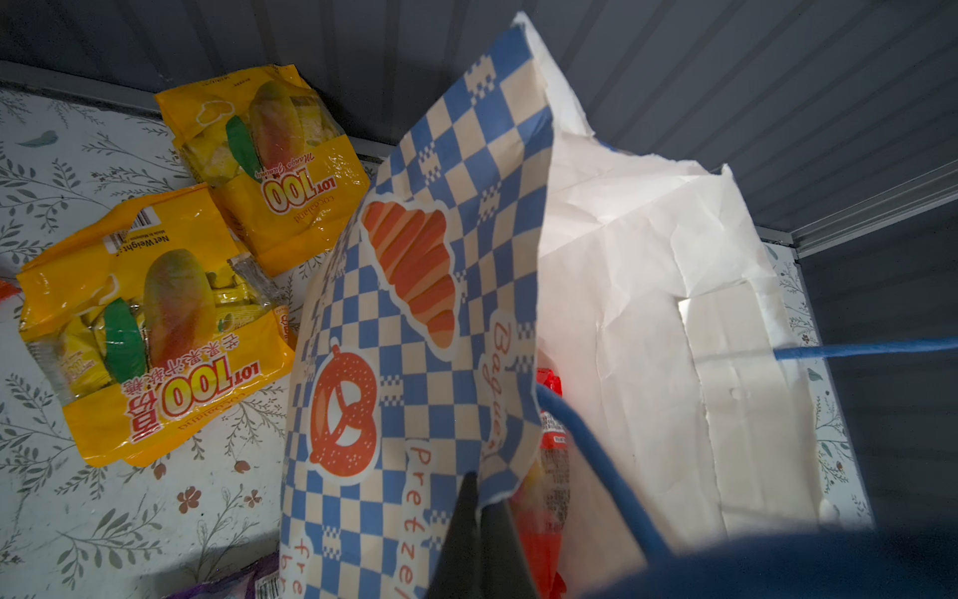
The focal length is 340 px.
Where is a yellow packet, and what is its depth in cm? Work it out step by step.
Pixel: (144, 260)
Opposite edges: (88, 227), (209, 420)
Span in the image = sqrt((209 - 88)^2 + (420 - 227)^2) = 228 px
Physical span: about 16.3 cm
Depth = focal length * physical span / span in the image = 340 * 16.3 / 228 = 24.3 cm
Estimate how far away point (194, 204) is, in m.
0.267
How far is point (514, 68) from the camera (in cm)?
9.5
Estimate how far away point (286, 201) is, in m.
0.318
